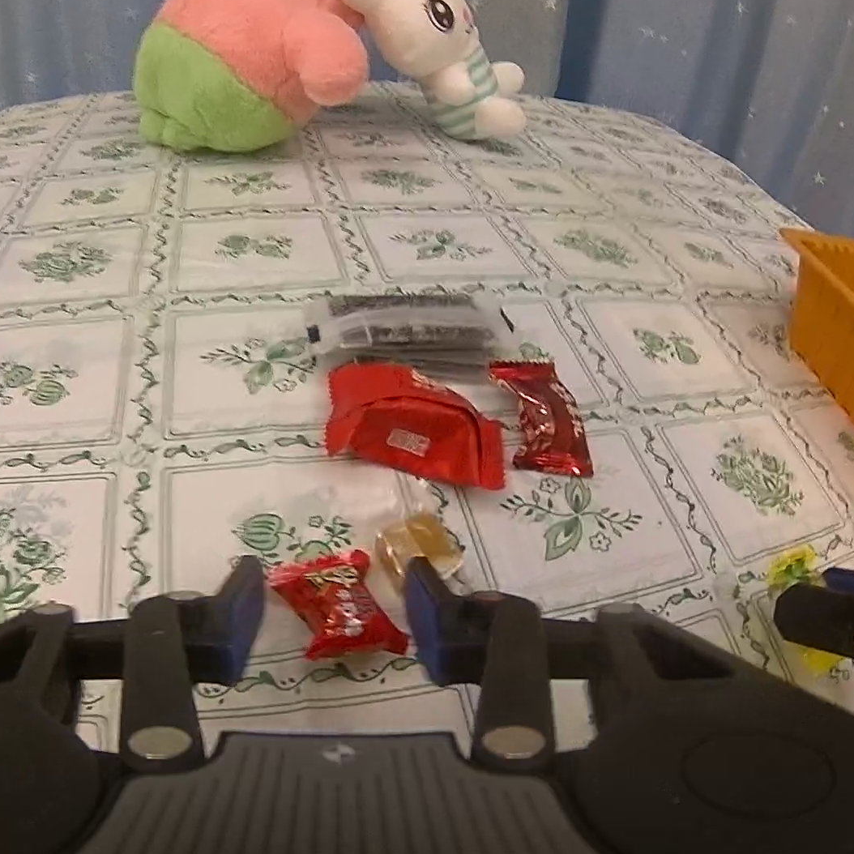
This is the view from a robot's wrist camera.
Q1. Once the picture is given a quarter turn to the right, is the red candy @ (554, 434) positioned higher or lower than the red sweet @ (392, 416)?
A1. lower

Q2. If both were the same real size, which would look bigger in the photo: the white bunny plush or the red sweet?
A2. the red sweet

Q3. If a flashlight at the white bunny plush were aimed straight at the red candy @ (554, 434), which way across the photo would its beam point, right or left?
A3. right

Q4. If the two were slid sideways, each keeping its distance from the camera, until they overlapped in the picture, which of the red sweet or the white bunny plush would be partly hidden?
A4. the white bunny plush

